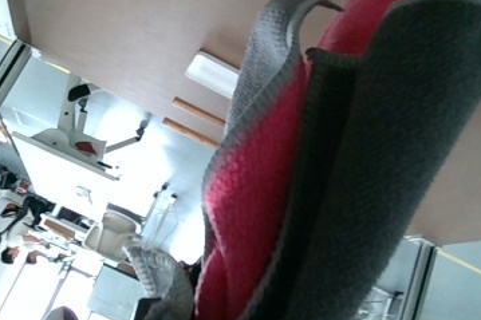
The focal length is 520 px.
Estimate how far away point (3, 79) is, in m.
1.231
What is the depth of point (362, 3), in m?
0.168
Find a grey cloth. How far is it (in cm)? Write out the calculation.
Pixel: (430, 59)
Opposite edges: (324, 155), (417, 205)
Apparent span = √((417 − 324)² + (205 − 155)²) = 106 px
Real span ≈ 2.8 cm
Distance = focal length × real span / apparent span = 520 × 2.8 / 106 = 13.7 cm
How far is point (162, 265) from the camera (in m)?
0.169
